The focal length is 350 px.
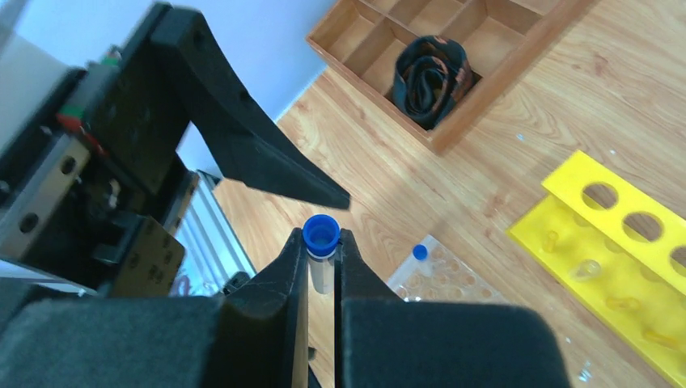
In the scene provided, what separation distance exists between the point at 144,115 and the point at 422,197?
327 millimetres

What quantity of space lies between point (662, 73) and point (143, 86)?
1.451 ft

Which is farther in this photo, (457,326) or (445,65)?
(445,65)

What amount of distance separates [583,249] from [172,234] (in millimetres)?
336

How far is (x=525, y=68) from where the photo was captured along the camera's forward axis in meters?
0.39

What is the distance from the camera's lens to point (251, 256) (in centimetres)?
50.0

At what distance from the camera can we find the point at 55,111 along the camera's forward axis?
0.11 m

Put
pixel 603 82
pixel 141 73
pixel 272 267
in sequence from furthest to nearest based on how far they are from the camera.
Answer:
pixel 603 82
pixel 141 73
pixel 272 267

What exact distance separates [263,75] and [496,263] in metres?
0.41

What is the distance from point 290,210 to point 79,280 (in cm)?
36.7

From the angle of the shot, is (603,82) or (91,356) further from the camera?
(603,82)

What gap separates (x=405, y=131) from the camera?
442mm

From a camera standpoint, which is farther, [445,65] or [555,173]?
[445,65]

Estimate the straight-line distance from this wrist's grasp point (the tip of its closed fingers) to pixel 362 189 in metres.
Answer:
0.30

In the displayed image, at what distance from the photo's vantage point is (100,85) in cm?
11.3

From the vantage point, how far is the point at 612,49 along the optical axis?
358 mm

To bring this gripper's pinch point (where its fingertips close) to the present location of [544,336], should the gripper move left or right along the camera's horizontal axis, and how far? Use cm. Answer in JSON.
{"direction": "right", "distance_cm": 2.5}

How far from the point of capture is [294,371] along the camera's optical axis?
0.207 ft

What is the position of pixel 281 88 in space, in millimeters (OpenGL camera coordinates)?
(-95, 168, -562)

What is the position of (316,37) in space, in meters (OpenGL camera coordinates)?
(-0.034, 0.228, -0.512)

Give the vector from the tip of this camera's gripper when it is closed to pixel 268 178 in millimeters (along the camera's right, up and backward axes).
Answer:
(-33, 27, -41)

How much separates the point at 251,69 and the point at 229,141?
38.9cm

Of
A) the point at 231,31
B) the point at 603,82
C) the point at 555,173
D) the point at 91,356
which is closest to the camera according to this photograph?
the point at 91,356

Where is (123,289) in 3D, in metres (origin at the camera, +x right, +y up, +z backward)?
(-0.085, -0.039, -0.136)

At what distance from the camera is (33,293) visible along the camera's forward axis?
0.09m

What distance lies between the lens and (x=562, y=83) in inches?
14.63

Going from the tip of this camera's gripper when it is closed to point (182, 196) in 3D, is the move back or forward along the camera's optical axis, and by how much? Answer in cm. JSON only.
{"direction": "forward", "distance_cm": 3.6}
